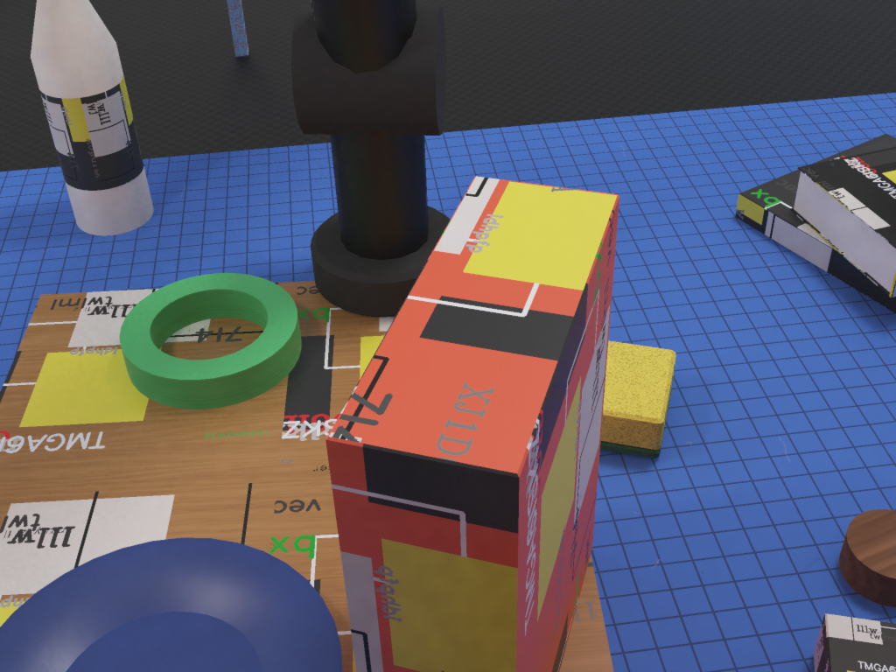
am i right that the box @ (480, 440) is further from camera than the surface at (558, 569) no
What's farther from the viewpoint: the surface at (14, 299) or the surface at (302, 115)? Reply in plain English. Probably the surface at (14, 299).
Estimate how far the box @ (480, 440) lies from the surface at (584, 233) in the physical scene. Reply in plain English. Around 0.124 meters.
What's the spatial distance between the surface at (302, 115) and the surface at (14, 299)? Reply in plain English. Just about 0.269 meters.
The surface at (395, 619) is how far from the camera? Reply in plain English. I'd estimate 0.389 meters.
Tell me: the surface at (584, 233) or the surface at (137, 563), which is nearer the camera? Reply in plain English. the surface at (584, 233)
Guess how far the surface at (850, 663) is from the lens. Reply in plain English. Looks like 0.492 meters.
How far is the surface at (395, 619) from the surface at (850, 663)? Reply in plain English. The distance is about 0.228 meters.
